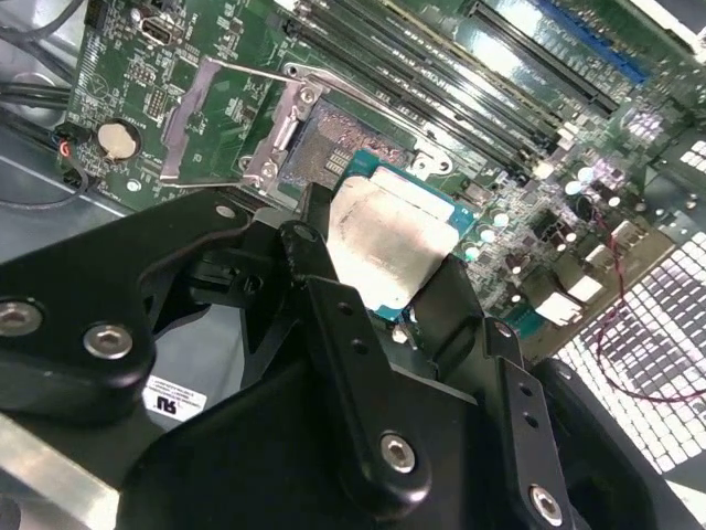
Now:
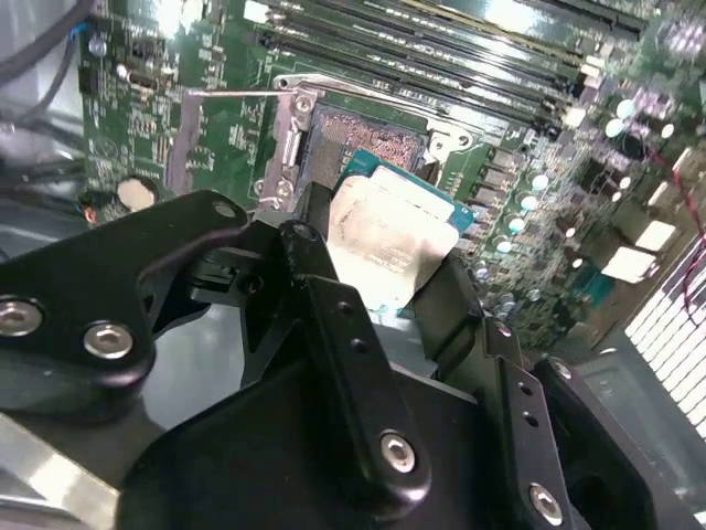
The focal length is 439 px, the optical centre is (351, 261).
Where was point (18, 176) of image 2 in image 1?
out of view
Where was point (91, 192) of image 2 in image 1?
[68, 125]
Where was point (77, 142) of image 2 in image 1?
[65, 71]
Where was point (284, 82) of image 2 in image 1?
[293, 69]
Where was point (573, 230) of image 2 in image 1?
[518, 268]
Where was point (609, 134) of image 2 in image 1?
[568, 192]
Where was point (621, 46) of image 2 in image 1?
[594, 120]
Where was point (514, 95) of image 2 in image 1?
[497, 138]
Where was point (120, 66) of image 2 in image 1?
[135, 10]
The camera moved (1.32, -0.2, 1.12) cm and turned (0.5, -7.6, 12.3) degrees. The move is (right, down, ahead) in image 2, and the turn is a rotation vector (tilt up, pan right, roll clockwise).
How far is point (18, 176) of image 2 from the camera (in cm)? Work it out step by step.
Match in image 1: out of view, so can't triangulate
Depth ≈ 25.0 cm
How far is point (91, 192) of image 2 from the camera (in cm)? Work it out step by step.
Match in image 1: (68, 125)
Lens distortion: small
Without the rotation = (68, 125) rotated by (-0.5, 7.6, -12.3) degrees = (125, 192)
Parallax in x = 125 - 91 = 34 px
Pixels from centre = 125 - 351 = -226 px
Depth = (focal length × move right - pixels from centre × move ahead) / parallax = (439 × 1.32 - (-226) × 1.12) / 34 = (579.48 - (-253.12)) / 34 = 832.6 / 34 = 24.5 cm
